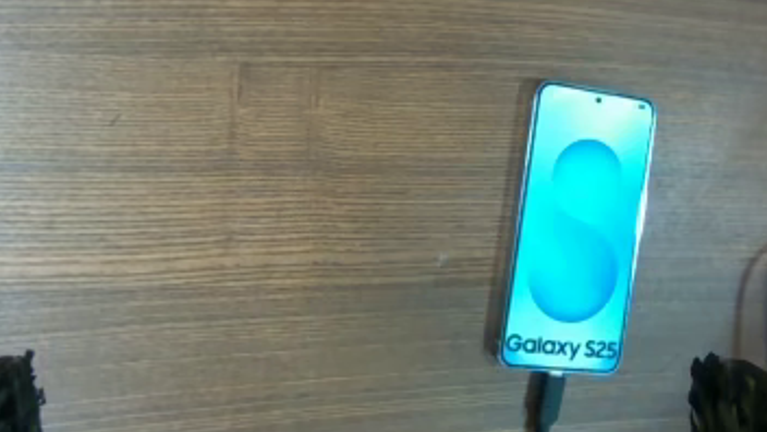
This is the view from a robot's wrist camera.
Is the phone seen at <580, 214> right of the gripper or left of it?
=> right
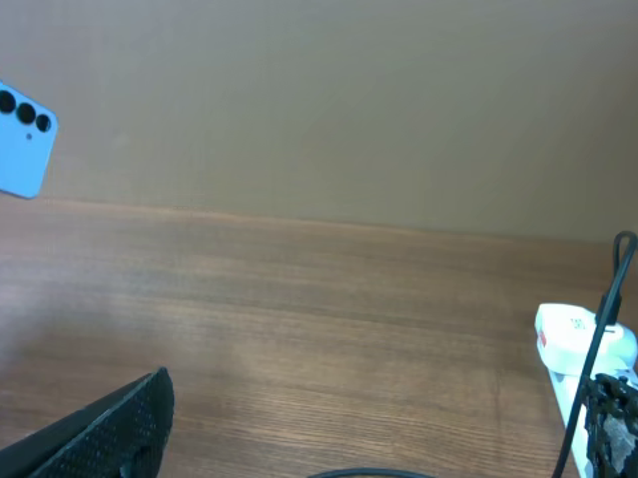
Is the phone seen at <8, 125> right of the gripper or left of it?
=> left
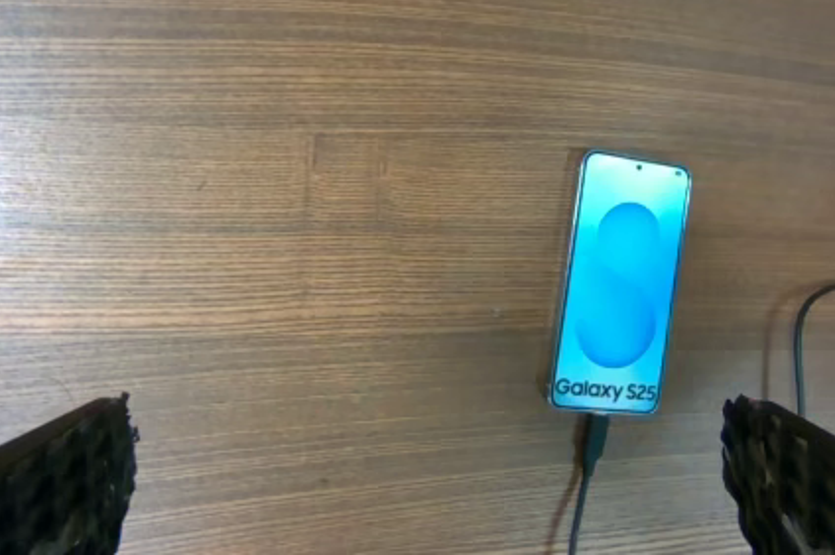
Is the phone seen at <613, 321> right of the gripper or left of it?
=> right
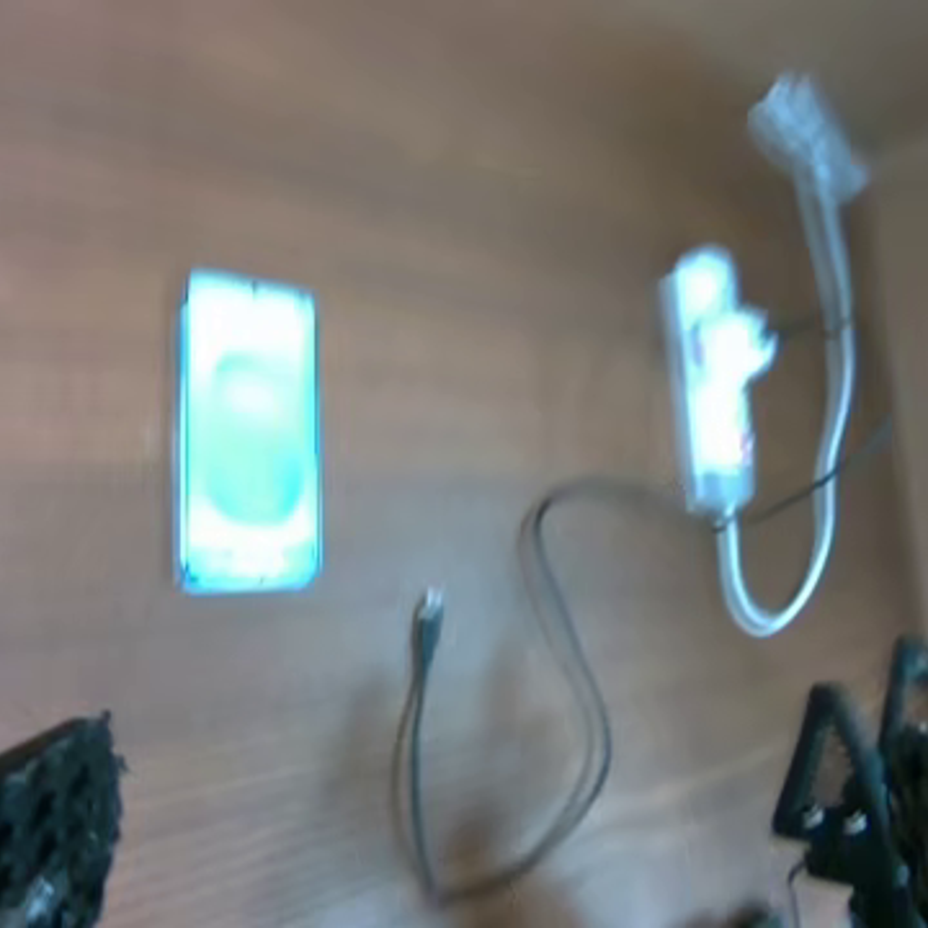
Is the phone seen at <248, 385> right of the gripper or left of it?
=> left
